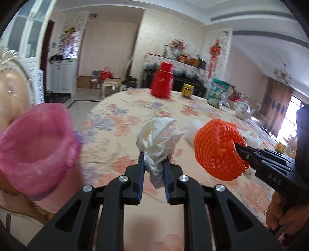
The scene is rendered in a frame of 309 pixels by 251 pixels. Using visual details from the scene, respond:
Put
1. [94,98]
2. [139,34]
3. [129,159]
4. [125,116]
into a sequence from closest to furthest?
[129,159] < [125,116] < [139,34] < [94,98]

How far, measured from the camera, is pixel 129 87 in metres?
2.39

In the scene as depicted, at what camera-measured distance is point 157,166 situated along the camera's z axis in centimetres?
10.2

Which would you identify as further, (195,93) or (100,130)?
(195,93)

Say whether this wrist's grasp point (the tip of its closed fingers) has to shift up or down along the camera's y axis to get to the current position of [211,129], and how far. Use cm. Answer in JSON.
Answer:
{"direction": "up", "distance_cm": 3.2}

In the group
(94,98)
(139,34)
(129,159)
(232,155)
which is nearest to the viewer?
(232,155)

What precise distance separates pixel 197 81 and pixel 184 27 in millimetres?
1501

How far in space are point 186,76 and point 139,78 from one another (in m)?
1.11

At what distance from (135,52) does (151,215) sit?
113.71 inches

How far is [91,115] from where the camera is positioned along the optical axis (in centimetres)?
36.9

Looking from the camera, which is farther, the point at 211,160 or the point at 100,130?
the point at 100,130

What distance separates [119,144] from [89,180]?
121mm

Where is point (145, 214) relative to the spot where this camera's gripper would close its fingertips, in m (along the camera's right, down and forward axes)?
(-0.013, 0.095, 0.013)

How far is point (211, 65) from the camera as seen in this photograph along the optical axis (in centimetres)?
239.8

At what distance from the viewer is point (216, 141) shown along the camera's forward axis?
118mm

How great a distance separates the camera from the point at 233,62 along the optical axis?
2.87m

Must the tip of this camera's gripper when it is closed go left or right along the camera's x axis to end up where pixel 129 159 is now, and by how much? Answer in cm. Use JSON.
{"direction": "left", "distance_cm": 5.2}

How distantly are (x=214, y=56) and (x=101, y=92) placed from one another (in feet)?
10.48

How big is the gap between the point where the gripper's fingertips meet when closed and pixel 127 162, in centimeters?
12.2

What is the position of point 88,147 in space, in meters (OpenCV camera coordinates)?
(-0.148, 0.046, 0.238)

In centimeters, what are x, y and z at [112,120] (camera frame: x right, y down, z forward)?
(-13.3, -2.2, 36.8)

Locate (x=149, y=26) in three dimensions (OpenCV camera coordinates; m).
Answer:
(-0.100, -2.344, 2.046)

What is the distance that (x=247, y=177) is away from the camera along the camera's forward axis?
0.787 ft

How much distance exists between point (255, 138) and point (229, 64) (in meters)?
3.80

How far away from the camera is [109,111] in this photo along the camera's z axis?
0.42 m

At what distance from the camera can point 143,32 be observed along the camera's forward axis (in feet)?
6.89

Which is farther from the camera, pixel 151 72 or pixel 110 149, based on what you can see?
pixel 151 72
